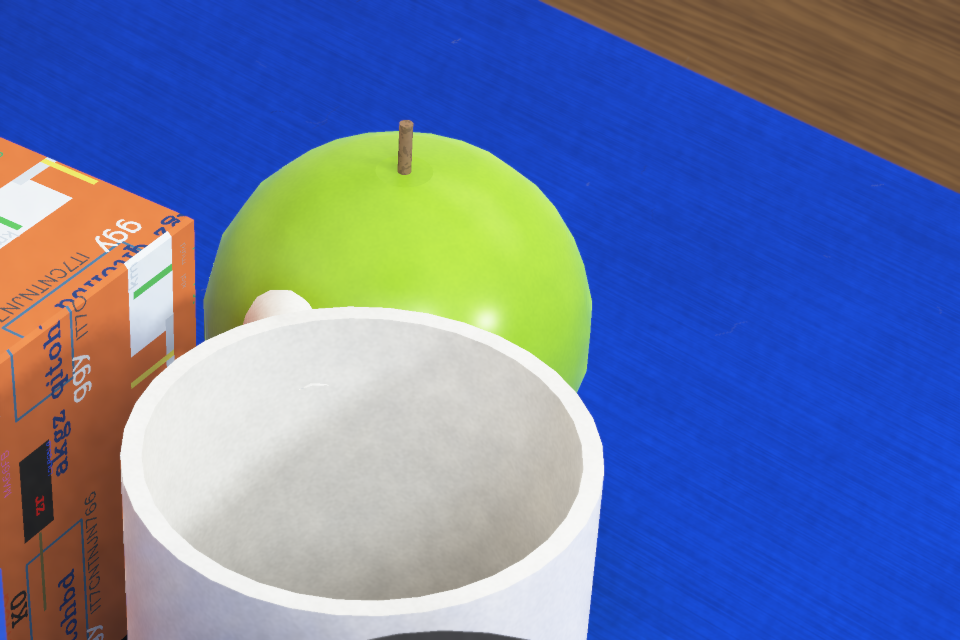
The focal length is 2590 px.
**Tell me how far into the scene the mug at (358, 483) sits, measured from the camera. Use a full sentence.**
In camera coordinates, the mug at (358, 483) has a depth of 420 millimetres.

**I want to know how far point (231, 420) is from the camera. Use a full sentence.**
The camera is separated from point (231, 420) by 402 millimetres.

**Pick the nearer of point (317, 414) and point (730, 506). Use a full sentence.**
Between point (317, 414) and point (730, 506), the one closer to the camera is point (317, 414).

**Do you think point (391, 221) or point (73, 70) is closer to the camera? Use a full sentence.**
The nearer to the camera, of point (391, 221) and point (73, 70), is point (391, 221).

